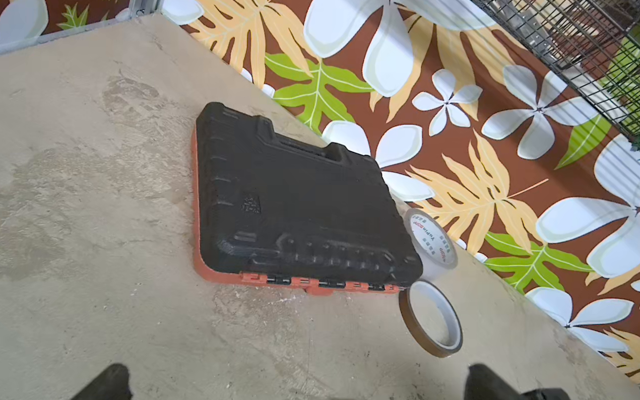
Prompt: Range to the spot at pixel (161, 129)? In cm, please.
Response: about 38.1 centimeters

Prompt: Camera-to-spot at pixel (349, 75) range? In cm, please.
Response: about 56.2 centimeters

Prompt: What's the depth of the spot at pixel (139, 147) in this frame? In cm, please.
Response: about 34.7 centimeters

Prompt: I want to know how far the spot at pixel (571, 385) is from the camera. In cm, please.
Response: about 57.2 centimeters

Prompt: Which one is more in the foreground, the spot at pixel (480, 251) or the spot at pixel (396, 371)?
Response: the spot at pixel (396, 371)

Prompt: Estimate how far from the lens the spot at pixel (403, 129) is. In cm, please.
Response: about 59.1 centimeters

